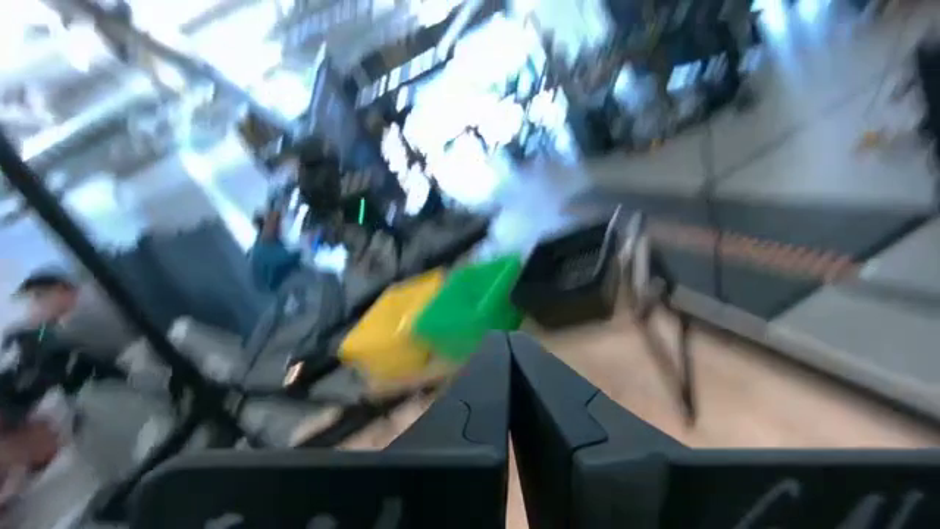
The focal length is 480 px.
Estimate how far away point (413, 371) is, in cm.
64.8
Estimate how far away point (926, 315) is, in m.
1.508
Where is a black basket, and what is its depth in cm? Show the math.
Location: (550, 301)
Edges: (518, 284), (616, 265)
Apparent size = √((616 − 518)² + (284 − 265)²) = 100 px
Real size ≈ 11.4 cm
Distance from the camera = focal length × real size ÷ apparent size = 480 × 11.4 ÷ 100 = 54.7 cm
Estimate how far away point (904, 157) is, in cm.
224.8
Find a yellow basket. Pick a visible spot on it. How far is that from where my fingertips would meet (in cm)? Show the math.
Where the fingertips would meet: pixel (511, 348), depth ≈ 10.9 cm
Yellow basket: pixel (379, 347), depth ≈ 64.3 cm
Ahead = object depth − fingertip depth = 64.3 − 10.9 = 53.4 cm
Right of the fingertips ≈ -12.6 cm
Down from the fingertips ≈ 8.9 cm
Total distance = √(ahead² + right² + down²) = √(53.4² + (-12.6)² + 8.9²) = 55.6 cm
